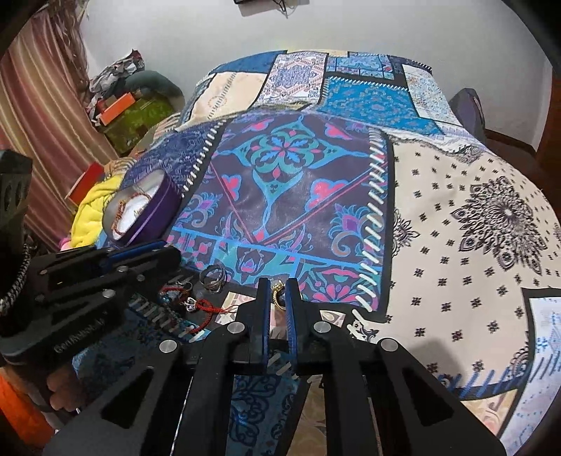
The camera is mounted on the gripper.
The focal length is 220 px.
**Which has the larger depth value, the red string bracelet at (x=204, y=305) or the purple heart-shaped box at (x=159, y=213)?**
the purple heart-shaped box

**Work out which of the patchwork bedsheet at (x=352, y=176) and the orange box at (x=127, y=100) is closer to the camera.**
the patchwork bedsheet

